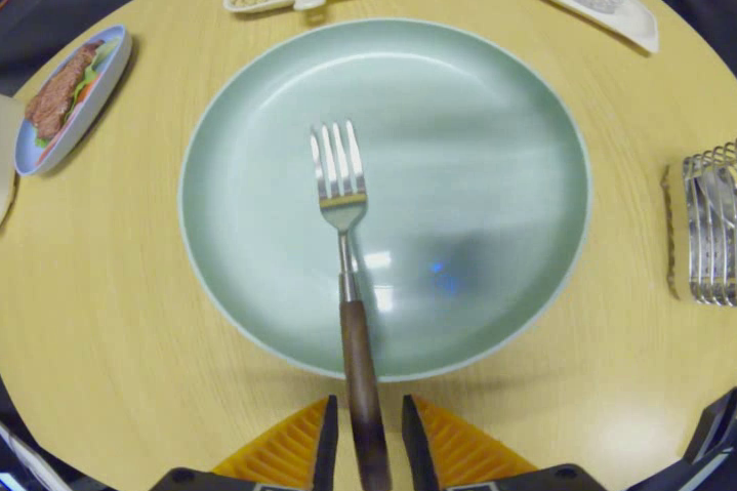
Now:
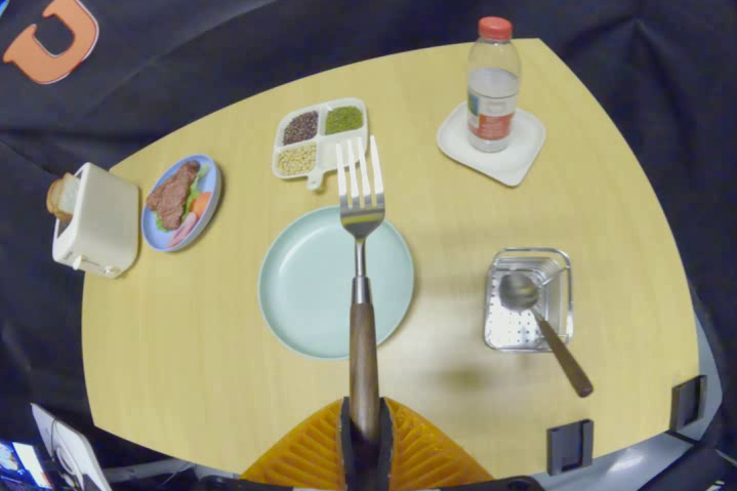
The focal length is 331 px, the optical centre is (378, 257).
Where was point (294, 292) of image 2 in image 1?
[269, 205]
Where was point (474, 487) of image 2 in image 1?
on the gripper
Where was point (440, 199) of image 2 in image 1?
[553, 44]
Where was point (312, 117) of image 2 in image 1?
out of view
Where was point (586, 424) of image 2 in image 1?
[736, 395]
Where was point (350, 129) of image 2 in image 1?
out of view
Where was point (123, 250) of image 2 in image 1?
out of view
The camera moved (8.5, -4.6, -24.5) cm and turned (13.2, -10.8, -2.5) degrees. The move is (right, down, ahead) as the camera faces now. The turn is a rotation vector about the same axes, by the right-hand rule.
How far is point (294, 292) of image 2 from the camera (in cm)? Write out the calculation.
Same point in image 1: (269, 205)
Lens distortion: too large to triangulate
Depth ~ 41.5 cm
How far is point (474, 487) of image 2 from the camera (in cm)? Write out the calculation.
Same point in image 1: it moves with the camera, so can't triangulate
Depth ~ 6.3 cm
